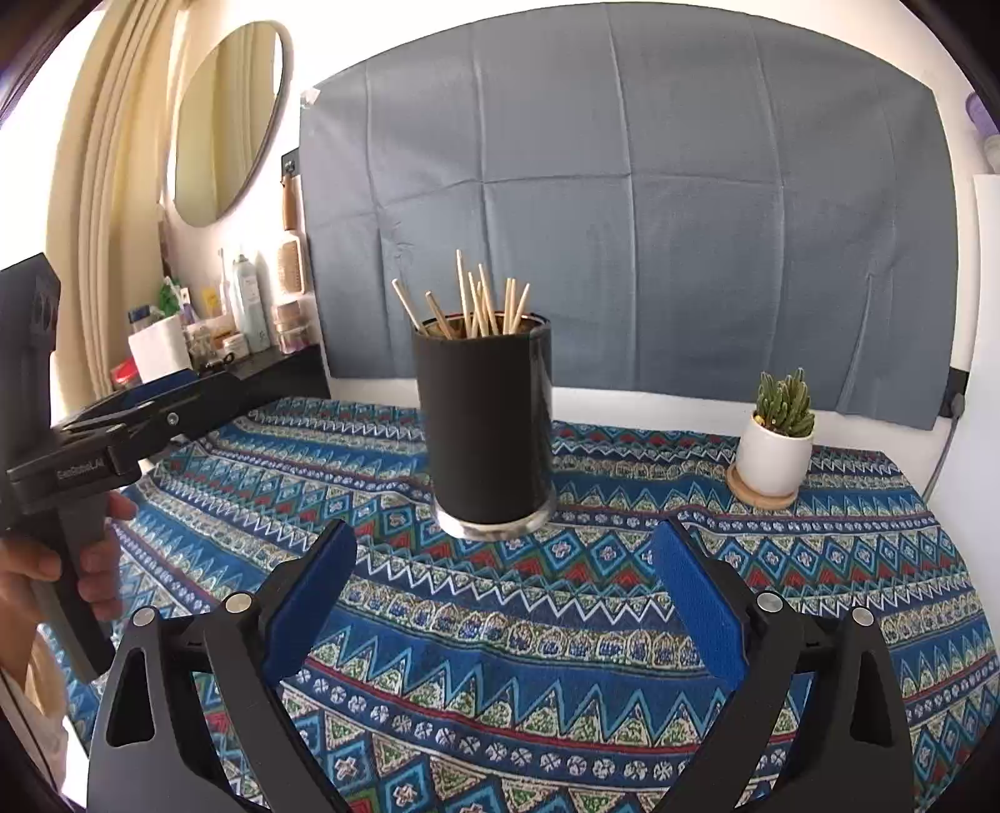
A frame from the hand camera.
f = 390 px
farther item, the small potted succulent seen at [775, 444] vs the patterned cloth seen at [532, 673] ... small potted succulent
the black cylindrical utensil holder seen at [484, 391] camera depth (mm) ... 262
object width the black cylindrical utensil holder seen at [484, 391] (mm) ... 98
